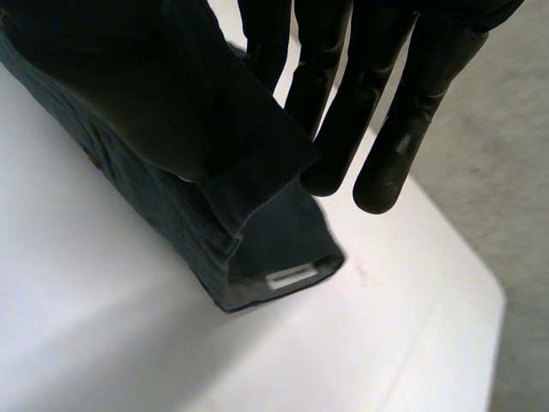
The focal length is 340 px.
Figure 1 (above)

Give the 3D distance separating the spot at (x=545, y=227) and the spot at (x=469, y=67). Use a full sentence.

The estimated distance from the spot at (x=469, y=67) to the spot at (x=545, y=227) is 336 mm.

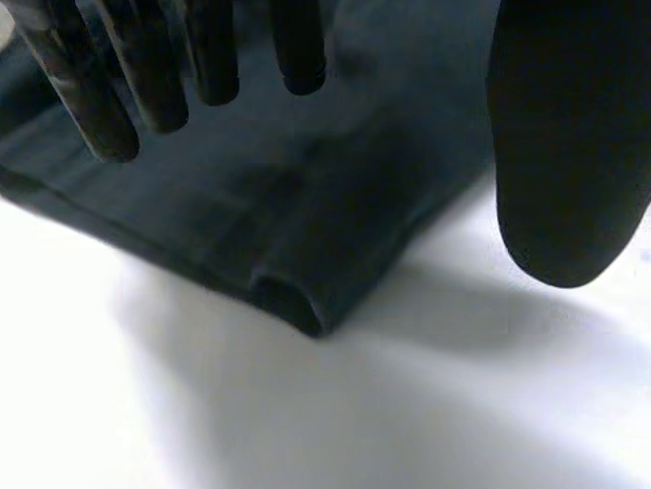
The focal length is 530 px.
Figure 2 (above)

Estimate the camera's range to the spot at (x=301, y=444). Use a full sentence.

Looking through the camera, the spot at (x=301, y=444) is about 209 mm away.

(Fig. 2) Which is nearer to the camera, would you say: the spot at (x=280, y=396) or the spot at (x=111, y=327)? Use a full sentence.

The spot at (x=280, y=396) and the spot at (x=111, y=327) differ in depth, and the closer of them is the spot at (x=280, y=396).

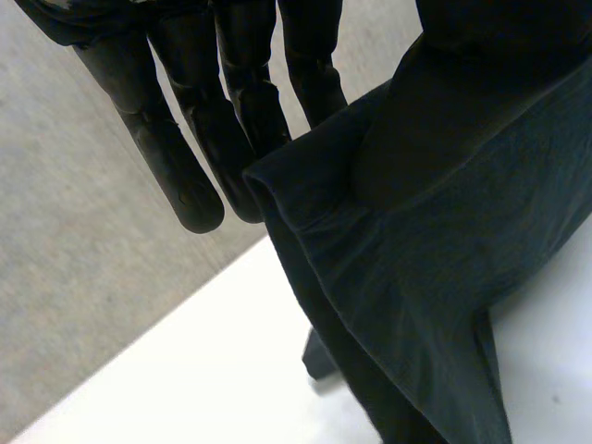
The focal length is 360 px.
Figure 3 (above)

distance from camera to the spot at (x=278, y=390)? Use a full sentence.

From the lens, the spot at (x=278, y=390) is about 428 mm away.

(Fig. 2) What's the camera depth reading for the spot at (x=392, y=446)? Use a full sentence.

From where the picture was taken, the spot at (x=392, y=446) is about 200 mm away.

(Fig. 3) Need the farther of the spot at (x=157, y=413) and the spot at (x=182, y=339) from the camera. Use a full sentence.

Of the pair the spot at (x=157, y=413) and the spot at (x=182, y=339), the one farther out is the spot at (x=182, y=339).

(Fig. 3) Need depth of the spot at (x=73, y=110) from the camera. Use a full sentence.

Relative to the camera, the spot at (x=73, y=110) sits at a depth of 672 mm.

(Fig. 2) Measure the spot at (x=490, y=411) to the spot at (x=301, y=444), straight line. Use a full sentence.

Between the spot at (x=490, y=411) and the spot at (x=301, y=444), the distance is 74 mm.

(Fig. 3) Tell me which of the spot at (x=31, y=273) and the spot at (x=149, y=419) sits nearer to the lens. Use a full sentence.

Between the spot at (x=31, y=273) and the spot at (x=149, y=419), the one that comes first in depth is the spot at (x=149, y=419).

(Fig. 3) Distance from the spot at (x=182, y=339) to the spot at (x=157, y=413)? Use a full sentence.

The distance of the spot at (x=157, y=413) from the spot at (x=182, y=339) is about 152 mm.

